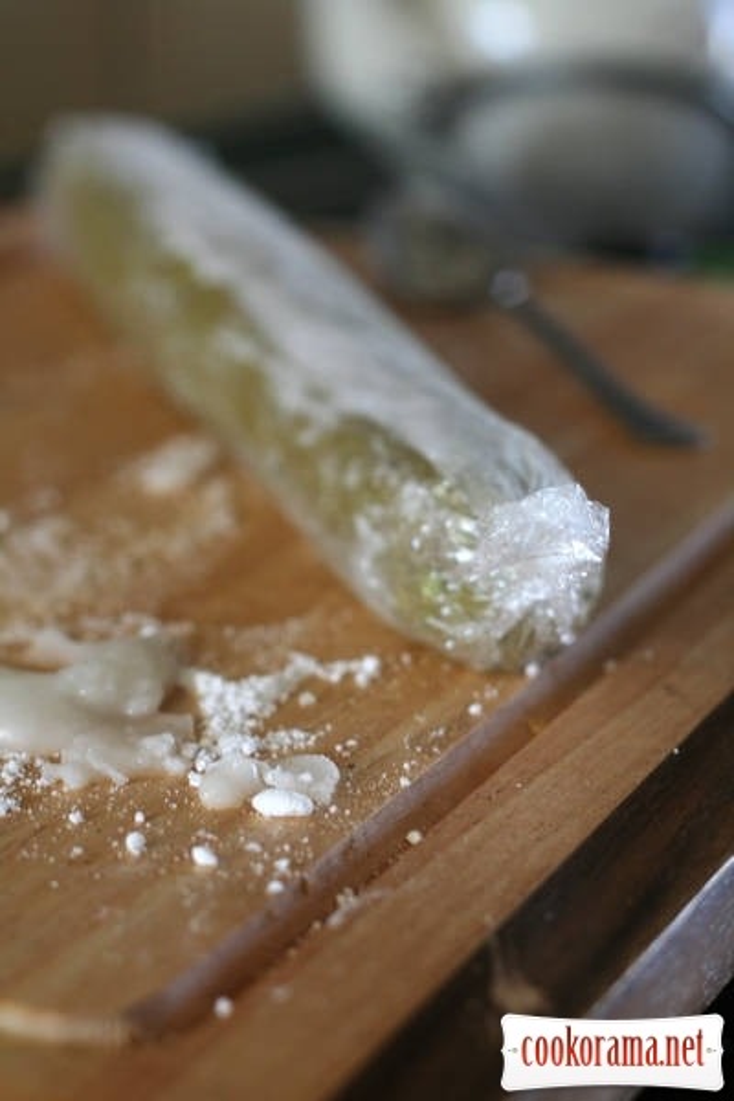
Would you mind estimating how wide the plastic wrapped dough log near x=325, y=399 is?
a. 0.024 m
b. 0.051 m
b.
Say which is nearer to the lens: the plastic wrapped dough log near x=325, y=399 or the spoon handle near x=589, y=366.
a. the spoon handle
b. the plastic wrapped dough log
b.
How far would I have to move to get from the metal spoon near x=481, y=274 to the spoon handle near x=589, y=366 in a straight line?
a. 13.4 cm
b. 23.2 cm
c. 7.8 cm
c.
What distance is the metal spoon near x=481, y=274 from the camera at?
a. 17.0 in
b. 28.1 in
b.
